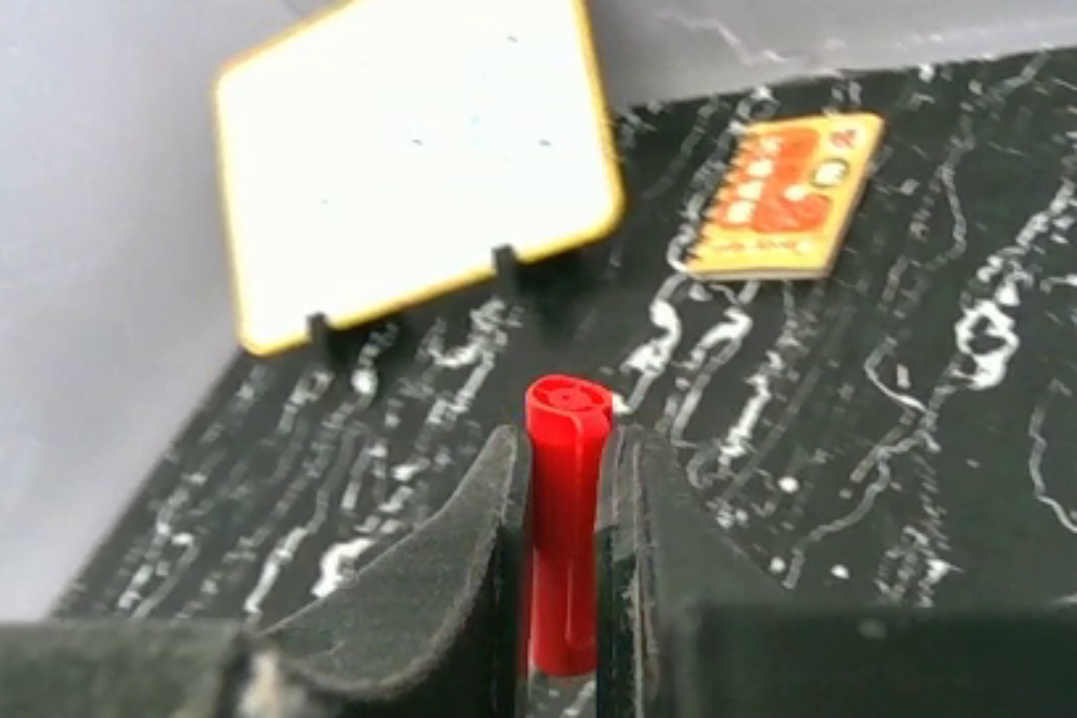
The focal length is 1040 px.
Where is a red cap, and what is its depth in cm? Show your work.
Location: (566, 407)
Opposite edges: (568, 378), (568, 674)
Size in pixels = 674 − 378 = 296 px
Physical size ≈ 4.3 cm
Distance = focal length × physical size / size in pixels = 1040 × 4.3 / 296 = 15.1 cm
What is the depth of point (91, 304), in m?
0.721
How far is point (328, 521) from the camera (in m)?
0.575
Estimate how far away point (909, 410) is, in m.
0.415
